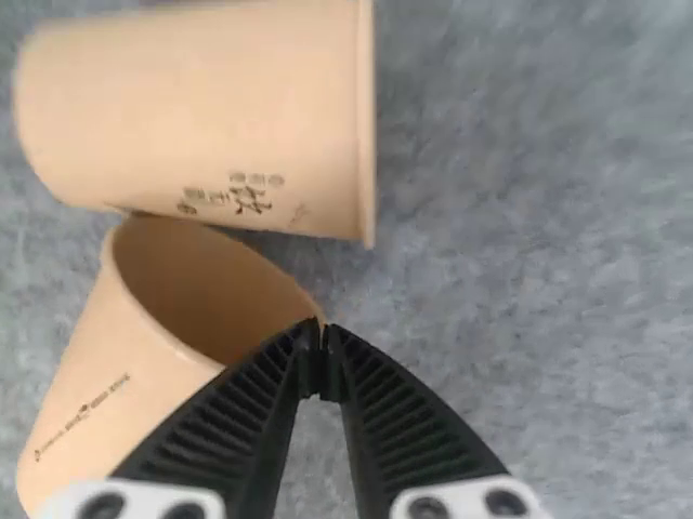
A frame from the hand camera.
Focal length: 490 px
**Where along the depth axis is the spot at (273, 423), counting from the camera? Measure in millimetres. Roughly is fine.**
Maybe 95 mm.

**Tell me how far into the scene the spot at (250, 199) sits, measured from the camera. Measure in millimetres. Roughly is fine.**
Estimated at 123 mm.

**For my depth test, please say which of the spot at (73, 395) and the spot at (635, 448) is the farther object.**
Looks like the spot at (635, 448).

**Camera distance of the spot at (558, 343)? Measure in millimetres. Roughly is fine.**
194 mm.

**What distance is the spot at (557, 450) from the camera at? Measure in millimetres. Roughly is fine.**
Depth: 202 mm.

